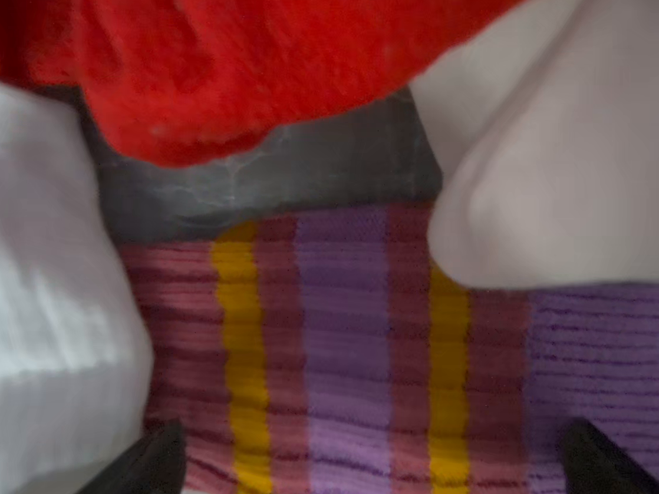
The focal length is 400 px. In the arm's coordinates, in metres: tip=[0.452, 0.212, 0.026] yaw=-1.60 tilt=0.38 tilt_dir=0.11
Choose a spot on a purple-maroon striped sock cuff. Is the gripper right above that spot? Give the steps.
Purple-maroon striped sock cuff: pixel (414, 367)
Where the gripper would land: (372, 436)
Gap right in the image ~ 0.010 m
Gap up in the image ~ 0.017 m
Image right, in the arm's axes = (cos(yaw), sin(yaw)) = (cos(-1.60), sin(-1.60)) = (-0.029, -1.000)
Image up, in the arm's axes = (-sin(yaw), cos(yaw)) = (1.000, -0.029)
Move = gap right * image right + gap up * image up = 0.010 * (-0.029, -1.000) + 0.017 * (1.000, -0.029) = (0.017, -0.010) m
New position = tip + move = (0.452, 0.212) + (0.017, -0.010) = (0.469, 0.202) m
Distance to move = sqrt(0.017**2 + (-0.010)**2) = 0.01972 m
Lined up (within 0.02 m)? 0.01972 < 0.02, so yes
